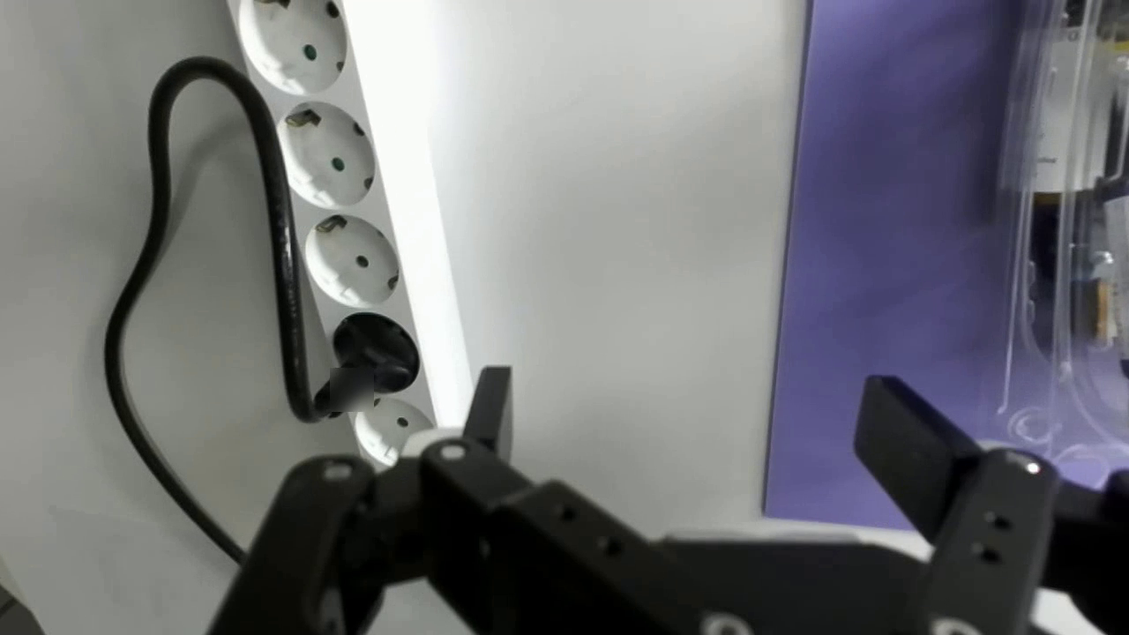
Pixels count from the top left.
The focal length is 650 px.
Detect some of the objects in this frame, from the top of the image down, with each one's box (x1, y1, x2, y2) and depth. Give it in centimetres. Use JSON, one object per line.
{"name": "white power strip", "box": [228, 0, 473, 467], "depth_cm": 22.8}
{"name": "purple mat", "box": [765, 0, 1021, 527], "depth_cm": 25.5}
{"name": "clear plastic container", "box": [996, 0, 1129, 486], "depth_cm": 20.8}
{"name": "black power cable", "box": [104, 57, 353, 563], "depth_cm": 21.1}

